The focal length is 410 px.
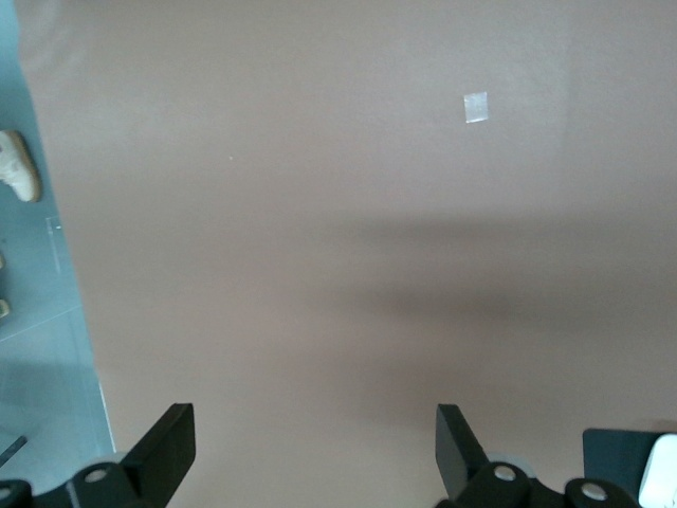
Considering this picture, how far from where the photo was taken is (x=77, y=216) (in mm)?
684

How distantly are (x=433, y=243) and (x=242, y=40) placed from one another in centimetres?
35.3

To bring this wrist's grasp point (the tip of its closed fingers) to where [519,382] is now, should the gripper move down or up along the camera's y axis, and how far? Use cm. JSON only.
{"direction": "down", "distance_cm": 9.7}

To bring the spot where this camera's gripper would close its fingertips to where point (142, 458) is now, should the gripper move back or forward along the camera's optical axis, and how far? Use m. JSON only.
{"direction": "back", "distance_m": 0.050}

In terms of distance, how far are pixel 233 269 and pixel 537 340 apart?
0.429 meters

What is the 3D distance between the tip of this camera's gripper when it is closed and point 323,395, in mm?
483

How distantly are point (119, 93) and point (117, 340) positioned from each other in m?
0.418

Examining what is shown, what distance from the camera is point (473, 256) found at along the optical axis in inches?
19.76

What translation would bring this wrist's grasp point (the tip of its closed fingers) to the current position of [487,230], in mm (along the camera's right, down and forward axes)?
(184, -96, 324)

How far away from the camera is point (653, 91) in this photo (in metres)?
0.404

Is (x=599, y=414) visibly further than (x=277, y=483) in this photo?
No

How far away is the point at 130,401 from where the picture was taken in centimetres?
76.4

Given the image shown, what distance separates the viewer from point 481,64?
0.443m

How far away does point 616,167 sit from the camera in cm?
43.1

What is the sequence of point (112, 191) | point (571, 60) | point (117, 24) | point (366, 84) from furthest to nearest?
point (112, 191) → point (117, 24) → point (366, 84) → point (571, 60)

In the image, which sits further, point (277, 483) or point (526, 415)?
point (277, 483)

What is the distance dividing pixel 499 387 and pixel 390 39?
45.1 centimetres

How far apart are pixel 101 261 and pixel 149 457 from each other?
0.681 meters

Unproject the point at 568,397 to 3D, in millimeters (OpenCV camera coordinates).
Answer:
(285, 174, 511)

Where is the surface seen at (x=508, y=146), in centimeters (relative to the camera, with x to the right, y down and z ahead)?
(18.7, -12.6, 45.8)

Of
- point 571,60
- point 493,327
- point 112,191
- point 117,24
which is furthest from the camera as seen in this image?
point 112,191

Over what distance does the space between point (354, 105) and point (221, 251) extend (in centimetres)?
28.8

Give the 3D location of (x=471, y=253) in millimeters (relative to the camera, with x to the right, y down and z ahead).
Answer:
(158, -6, 502)

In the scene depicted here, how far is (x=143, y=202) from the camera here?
2.086 feet

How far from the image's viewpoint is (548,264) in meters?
0.478

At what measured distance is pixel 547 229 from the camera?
0.468 meters

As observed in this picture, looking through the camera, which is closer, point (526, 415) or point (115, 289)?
point (526, 415)
